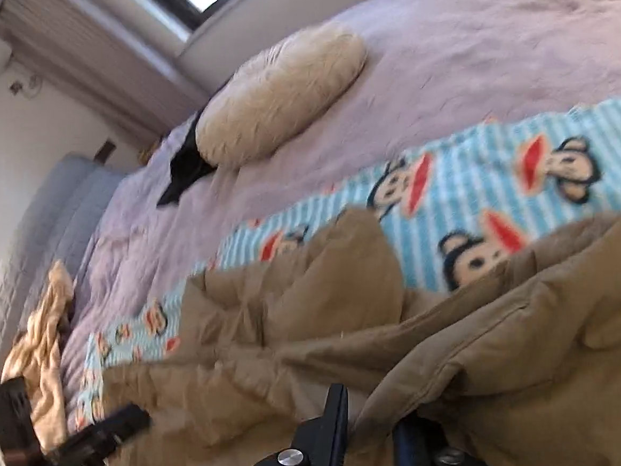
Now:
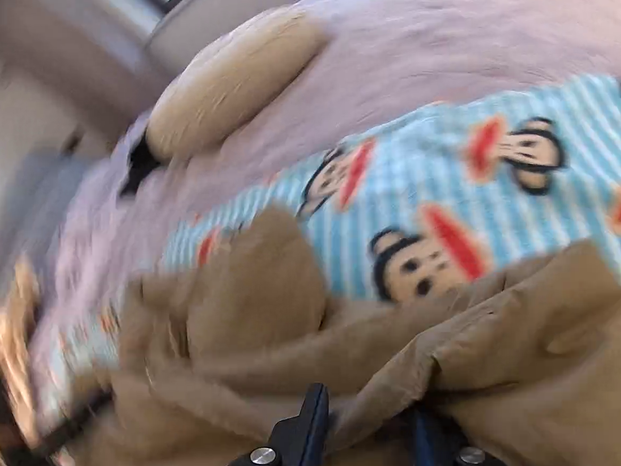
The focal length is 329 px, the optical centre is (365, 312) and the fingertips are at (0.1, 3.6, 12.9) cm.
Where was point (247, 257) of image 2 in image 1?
[339, 249]
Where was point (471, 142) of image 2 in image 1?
[520, 158]
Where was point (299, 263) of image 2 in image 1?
[384, 257]
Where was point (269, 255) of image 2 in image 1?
[359, 248]
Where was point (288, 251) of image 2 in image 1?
[375, 245]
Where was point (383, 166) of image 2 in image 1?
[444, 177]
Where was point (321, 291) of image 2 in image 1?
[401, 283]
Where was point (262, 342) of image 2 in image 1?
[346, 326]
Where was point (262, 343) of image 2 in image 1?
[344, 328]
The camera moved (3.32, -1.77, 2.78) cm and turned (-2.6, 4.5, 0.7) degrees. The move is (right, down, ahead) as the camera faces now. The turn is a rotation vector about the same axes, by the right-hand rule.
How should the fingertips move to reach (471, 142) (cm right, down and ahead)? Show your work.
Same point in image 1: (520, 158)
Lens distortion: too large to triangulate
Depth by eye ≈ 20.5 cm
Right of the camera ≈ 7.6 cm
Down from the camera ≈ -12.2 cm
Offset = (right, down, depth) - fingertips = (7.6, -12.2, 20.5) - (0.1, 3.6, 12.9) = (7.5, -15.8, 7.6) cm
Between the fingers? no
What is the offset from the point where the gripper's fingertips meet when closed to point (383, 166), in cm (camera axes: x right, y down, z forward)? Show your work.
Same point in image 1: (444, 177)
Lens distortion: too large to triangulate
Depth by eye ≈ 23.9 cm
Right of the camera ≈ 1.4 cm
Down from the camera ≈ -11.4 cm
Offset = (right, down, depth) - fingertips = (1.4, -11.4, 23.9) - (0.1, 3.6, 12.9) = (1.3, -15.0, 11.0) cm
Between the fingers? no
